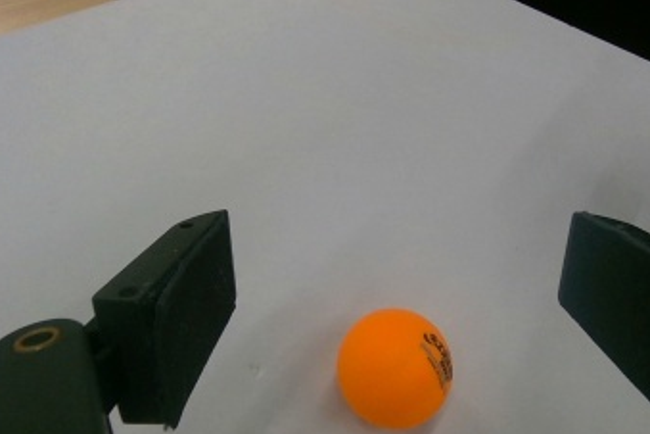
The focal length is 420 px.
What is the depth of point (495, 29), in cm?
34.5
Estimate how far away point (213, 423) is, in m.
0.14
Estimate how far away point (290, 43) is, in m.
0.29
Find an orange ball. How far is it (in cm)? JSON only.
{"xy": [394, 367], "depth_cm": 13.2}
